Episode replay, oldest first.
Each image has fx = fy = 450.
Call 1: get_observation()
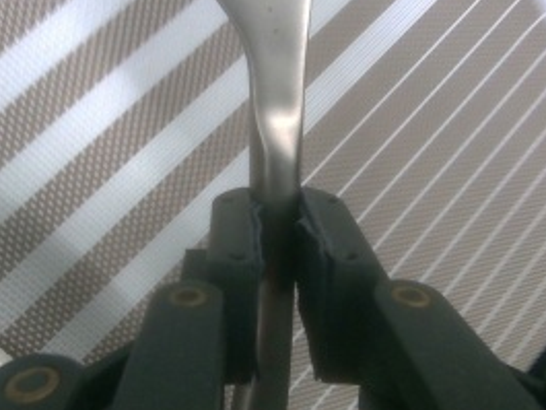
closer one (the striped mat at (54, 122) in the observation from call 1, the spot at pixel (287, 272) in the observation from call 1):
spot at pixel (287, 272) in the observation from call 1
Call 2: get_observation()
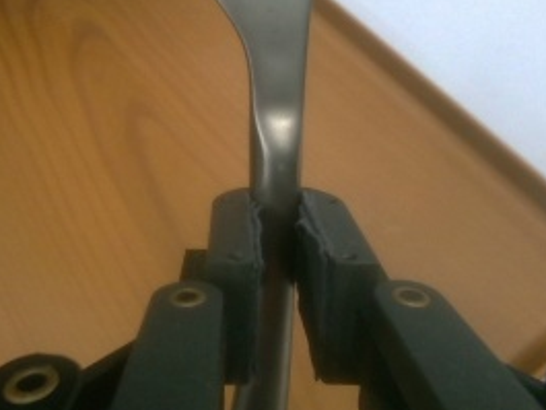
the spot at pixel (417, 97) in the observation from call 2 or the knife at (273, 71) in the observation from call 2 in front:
knife at (273, 71) in the observation from call 2
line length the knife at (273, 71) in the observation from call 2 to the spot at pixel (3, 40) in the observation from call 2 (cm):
25.5
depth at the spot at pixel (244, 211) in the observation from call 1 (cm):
8.7
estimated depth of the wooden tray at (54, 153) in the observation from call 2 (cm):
22.8
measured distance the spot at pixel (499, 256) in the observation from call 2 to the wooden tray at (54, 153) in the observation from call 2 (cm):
22.1
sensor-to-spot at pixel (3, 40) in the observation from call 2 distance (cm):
25.8
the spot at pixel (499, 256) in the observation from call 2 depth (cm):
20.3
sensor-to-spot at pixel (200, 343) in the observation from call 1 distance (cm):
5.7
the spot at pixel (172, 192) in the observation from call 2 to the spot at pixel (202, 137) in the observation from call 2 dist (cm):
3.4
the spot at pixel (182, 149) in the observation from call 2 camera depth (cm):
22.6
